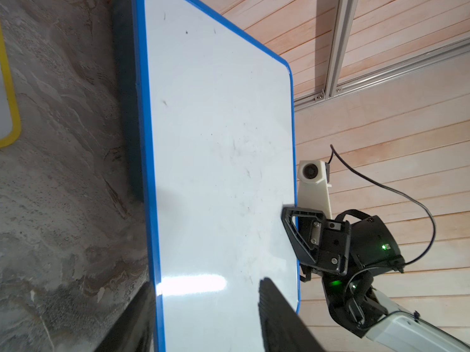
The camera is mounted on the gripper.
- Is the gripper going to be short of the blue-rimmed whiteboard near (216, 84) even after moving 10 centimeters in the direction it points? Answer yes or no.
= Yes
